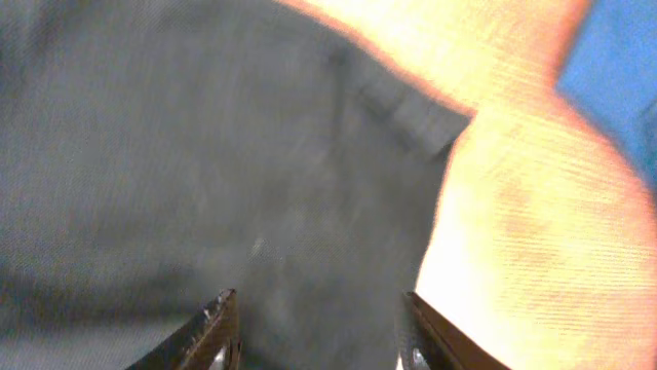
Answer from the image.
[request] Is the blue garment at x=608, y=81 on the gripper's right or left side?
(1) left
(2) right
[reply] 2
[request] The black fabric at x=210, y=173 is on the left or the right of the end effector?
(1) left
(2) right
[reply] 1
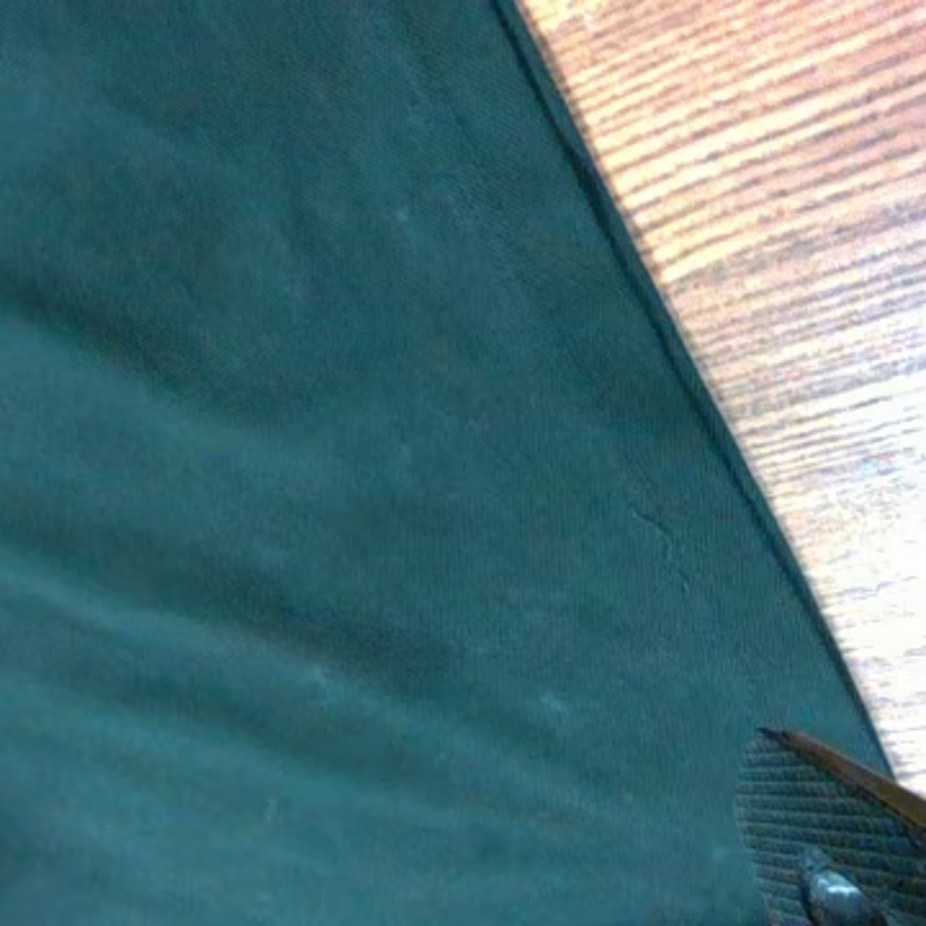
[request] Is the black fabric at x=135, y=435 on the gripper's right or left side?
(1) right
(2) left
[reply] 2
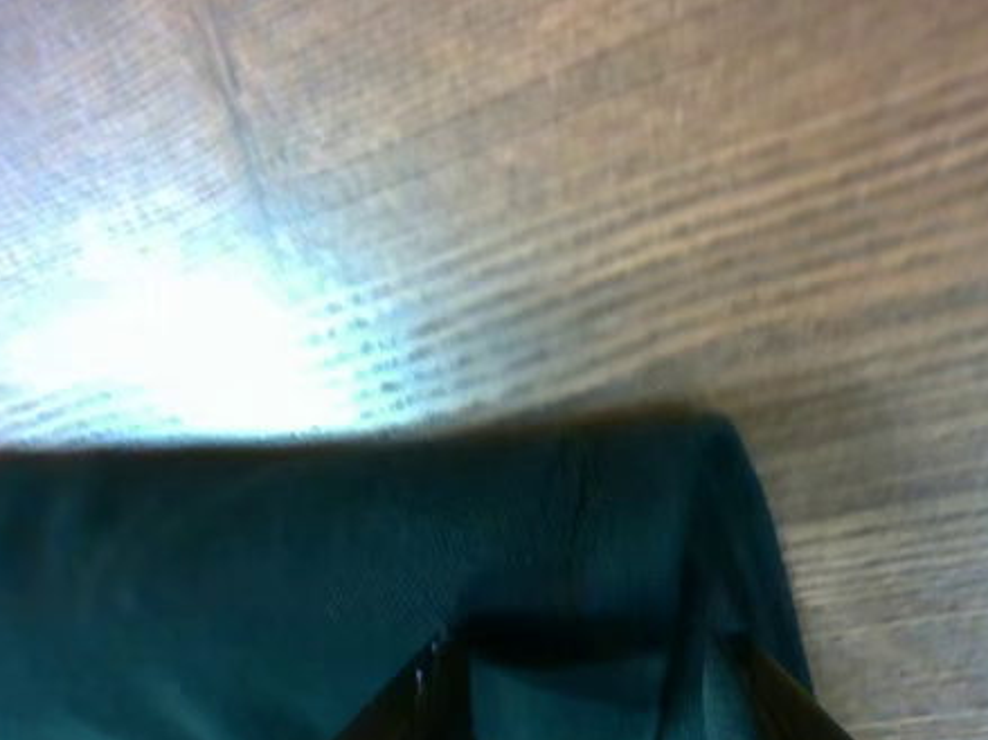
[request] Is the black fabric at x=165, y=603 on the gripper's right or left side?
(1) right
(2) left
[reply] 2
